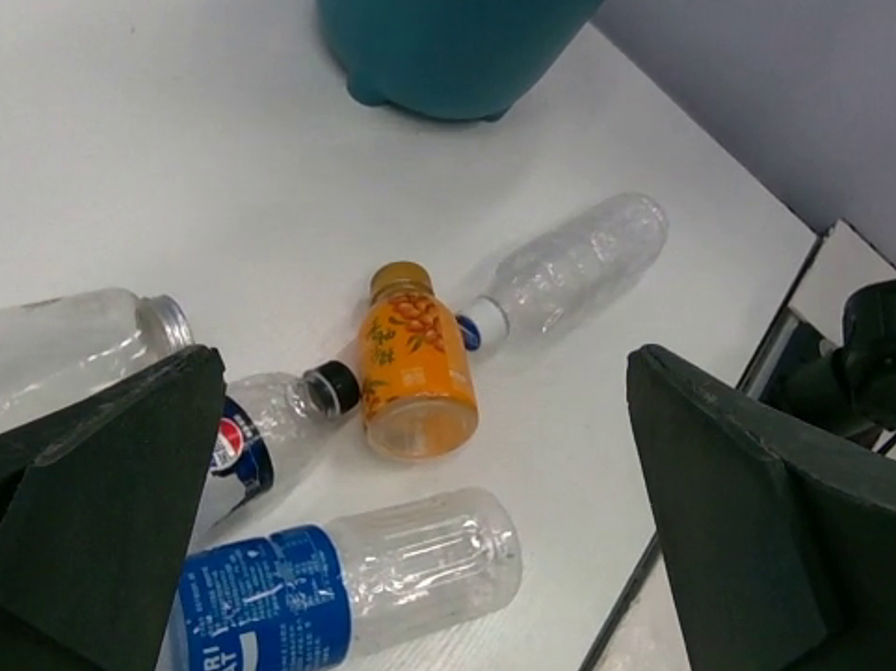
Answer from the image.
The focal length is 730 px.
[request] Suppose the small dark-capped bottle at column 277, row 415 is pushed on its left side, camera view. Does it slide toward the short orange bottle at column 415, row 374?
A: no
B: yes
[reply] B
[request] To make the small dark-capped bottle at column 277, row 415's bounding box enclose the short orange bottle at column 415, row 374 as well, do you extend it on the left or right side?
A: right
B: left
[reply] A
